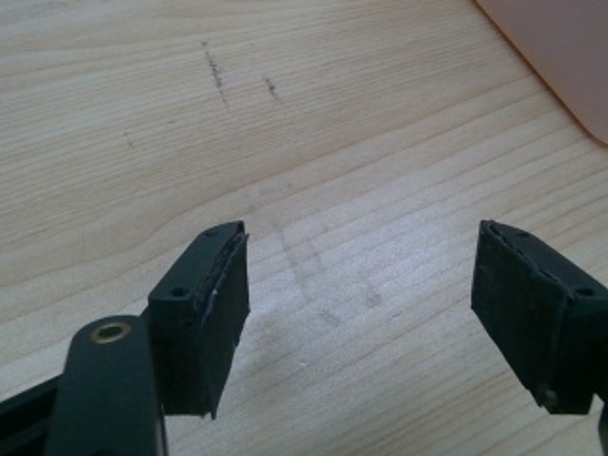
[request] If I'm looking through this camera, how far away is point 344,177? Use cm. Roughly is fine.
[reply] Approximately 16 centimeters.
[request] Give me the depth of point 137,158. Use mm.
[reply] It's roughly 169 millimeters from the lens.
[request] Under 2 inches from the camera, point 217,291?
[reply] No
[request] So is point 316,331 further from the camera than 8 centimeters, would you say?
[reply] Yes
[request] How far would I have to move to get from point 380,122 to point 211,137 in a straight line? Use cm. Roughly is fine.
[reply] approx 7 centimeters
